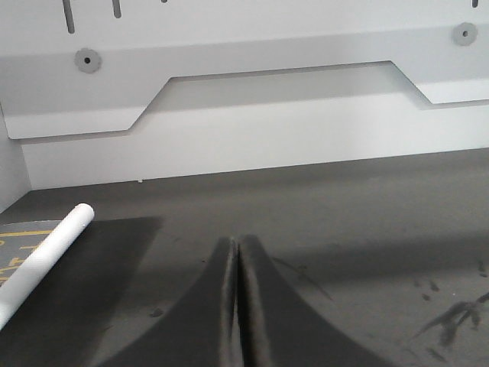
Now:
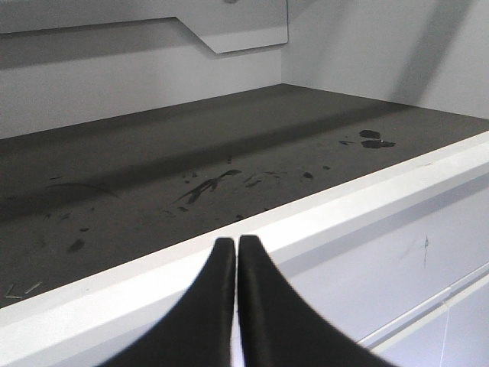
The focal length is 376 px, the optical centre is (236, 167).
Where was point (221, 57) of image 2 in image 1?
[437, 108]
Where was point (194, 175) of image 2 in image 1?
[434, 287]
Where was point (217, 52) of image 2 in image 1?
[434, 102]
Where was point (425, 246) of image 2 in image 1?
out of view
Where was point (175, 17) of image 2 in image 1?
[390, 61]
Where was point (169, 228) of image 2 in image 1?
out of view
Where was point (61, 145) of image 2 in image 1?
[249, 195]
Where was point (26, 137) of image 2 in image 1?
[214, 177]
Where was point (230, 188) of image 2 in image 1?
out of view
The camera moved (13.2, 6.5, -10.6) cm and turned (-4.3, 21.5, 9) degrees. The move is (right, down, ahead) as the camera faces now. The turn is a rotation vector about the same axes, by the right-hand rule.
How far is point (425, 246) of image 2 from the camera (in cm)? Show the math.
In image 1: out of view, so can't triangulate
Estimated depth ≈ 53.1 cm
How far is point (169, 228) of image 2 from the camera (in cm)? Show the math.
In image 1: out of view, so can't triangulate
Estimated depth ≈ 45.7 cm
